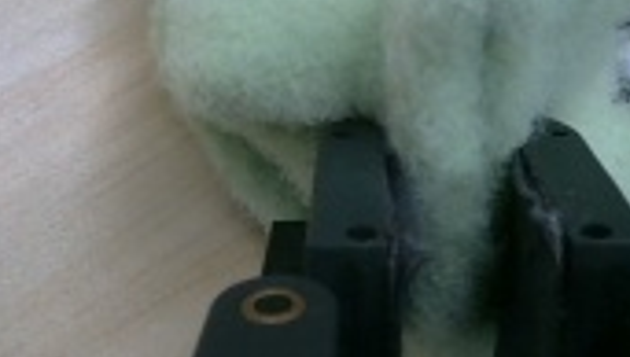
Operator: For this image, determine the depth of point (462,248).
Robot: About 3.3 inches.
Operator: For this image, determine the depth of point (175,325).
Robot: About 4.7 inches.
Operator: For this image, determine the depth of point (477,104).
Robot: About 3.1 inches.
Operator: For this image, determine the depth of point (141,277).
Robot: About 4.7 inches.
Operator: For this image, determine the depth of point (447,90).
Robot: About 3.0 inches.
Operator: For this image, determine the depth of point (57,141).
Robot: About 4.7 inches.
